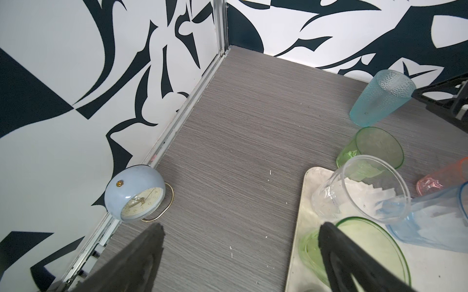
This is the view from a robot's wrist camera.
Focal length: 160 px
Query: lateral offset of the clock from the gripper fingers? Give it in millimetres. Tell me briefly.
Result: Estimate: 160 millimeters to the left.
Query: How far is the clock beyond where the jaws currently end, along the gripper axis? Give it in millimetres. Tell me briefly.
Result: Something like 132 millimeters.
